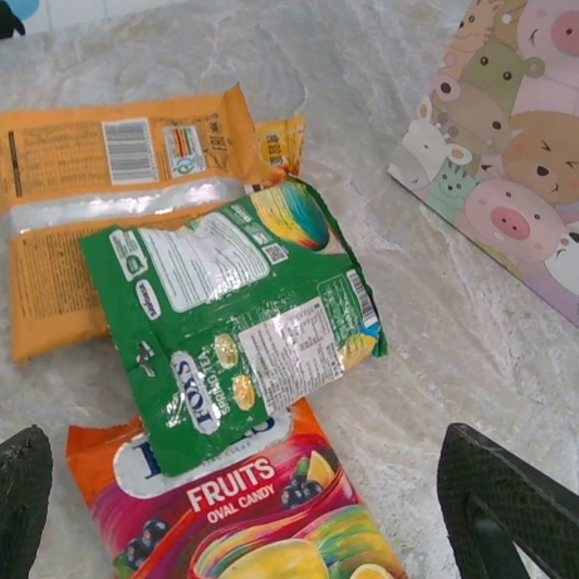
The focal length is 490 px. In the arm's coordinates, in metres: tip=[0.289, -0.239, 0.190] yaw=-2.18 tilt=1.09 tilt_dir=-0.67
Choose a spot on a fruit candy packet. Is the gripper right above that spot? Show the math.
Fruit candy packet: at (253, 482)
Where the gripper would land: (205, 546)
Gap right in the image ≈ 0.023 m
Gap up in the image ≈ 0.030 m
Image right, in the arm's axes = (cos(yaw), sin(yaw)) = (cos(-2.18), sin(-2.18)) = (-0.572, -0.820)
Image up, in the arm's axes = (-sin(yaw), cos(yaw)) = (0.820, -0.572)
Move = gap right * image right + gap up * image up = 0.023 * (-0.572, -0.820) + 0.030 * (0.820, -0.572) = (0.011, -0.036) m
Goal = tip + move = (0.289, -0.239) + (0.011, -0.036) = (0.300, -0.275) m
Distance to move = sqrt(0.011^2 + (-0.036)^2) = 0.038 m
Lined up (within 0.02 m)? 0.038 >= 0.02, so no
